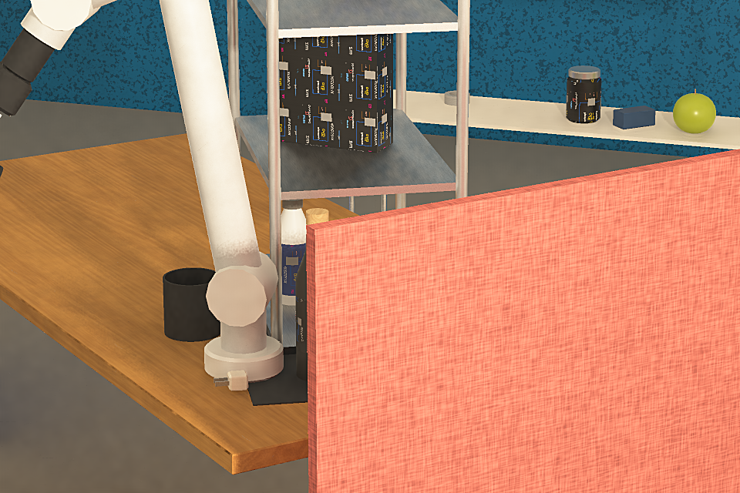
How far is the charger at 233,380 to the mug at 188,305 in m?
0.21 metres
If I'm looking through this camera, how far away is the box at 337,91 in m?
3.19 metres
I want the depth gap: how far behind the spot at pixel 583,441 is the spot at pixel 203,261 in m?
0.75 metres
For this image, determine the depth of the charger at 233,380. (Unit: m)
2.94 metres
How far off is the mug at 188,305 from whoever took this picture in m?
3.12 metres
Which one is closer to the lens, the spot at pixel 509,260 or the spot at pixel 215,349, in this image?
the spot at pixel 509,260
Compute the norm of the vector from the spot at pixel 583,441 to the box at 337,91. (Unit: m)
0.72 metres
